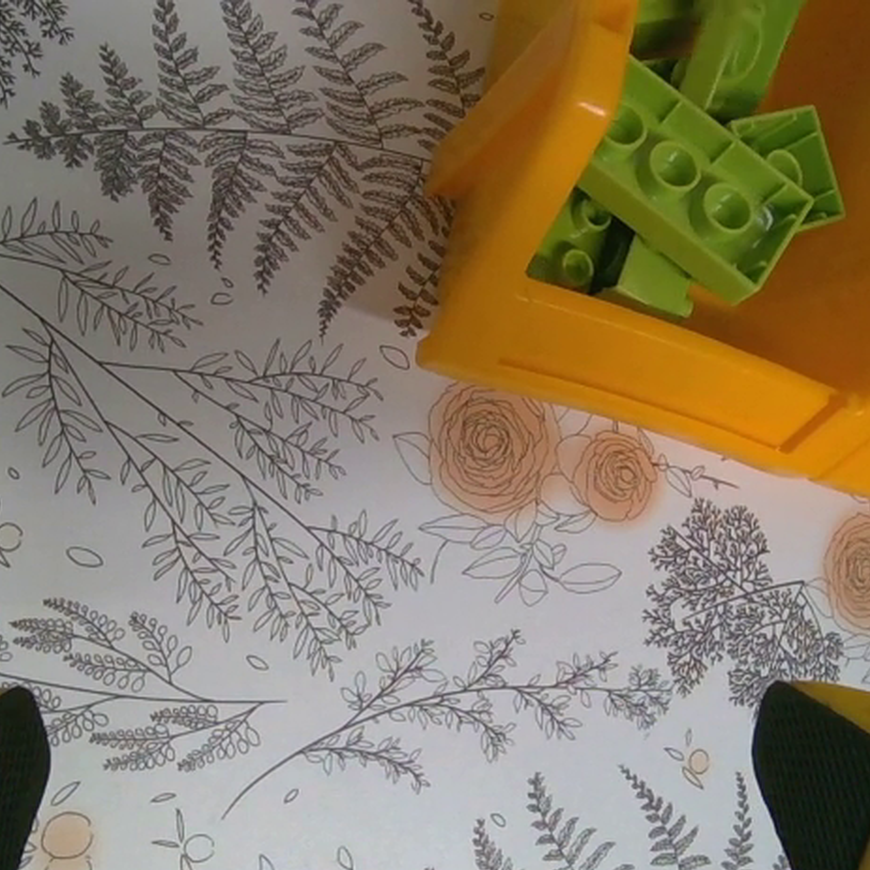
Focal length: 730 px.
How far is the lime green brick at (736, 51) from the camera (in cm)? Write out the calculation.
True size: about 2.3 cm
Edge pixels: (697, 38), (777, 65)
Apparent size = sqrt((777 - 697)^2 + (65 - 38)^2) = 84 px
Distance from the camera = focal length * true size / apparent size = 730 * 2.3 / 84 = 20.0 cm
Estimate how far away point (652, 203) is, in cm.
17.1
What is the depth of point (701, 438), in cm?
18.8
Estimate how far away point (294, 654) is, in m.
0.180
